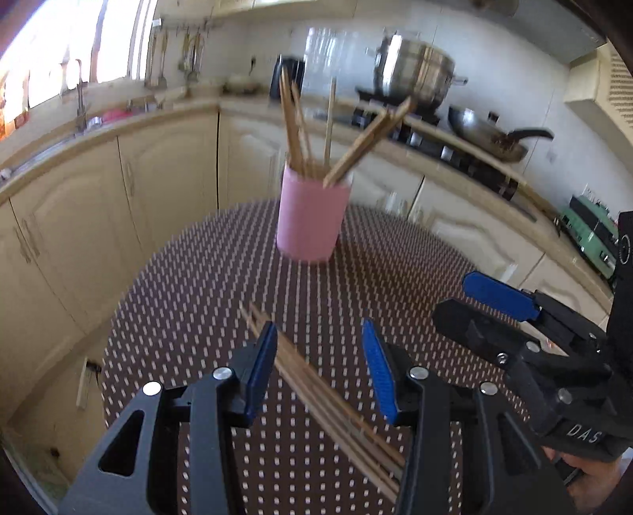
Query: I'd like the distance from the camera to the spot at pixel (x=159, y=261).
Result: roughly 10.4 inches
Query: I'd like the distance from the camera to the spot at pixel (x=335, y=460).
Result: roughly 6.0 inches
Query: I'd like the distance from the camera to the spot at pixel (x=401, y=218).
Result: roughly 17.9 inches
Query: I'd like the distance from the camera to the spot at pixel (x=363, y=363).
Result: roughly 8.9 inches
